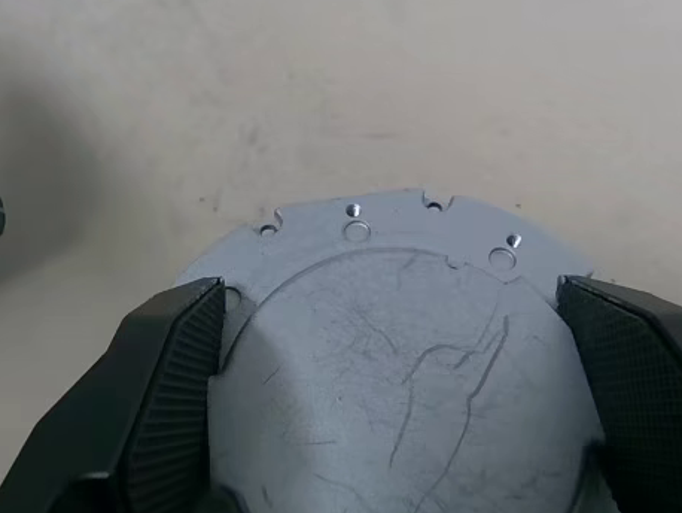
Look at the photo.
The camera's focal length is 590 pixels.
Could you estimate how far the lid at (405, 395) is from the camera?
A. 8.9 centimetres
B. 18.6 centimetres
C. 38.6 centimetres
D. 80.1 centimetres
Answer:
A.
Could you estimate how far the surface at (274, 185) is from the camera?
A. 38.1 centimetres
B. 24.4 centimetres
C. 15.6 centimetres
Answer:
C.
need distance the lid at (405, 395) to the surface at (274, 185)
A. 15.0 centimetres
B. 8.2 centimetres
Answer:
B.
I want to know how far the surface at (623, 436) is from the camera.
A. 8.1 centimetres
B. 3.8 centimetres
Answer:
A.
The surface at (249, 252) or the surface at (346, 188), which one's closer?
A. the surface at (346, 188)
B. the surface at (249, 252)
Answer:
B.
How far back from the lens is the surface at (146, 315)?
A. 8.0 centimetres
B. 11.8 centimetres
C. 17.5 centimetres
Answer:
A.
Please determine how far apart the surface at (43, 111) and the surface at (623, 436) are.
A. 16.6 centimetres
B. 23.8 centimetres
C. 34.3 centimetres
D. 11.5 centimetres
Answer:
A.
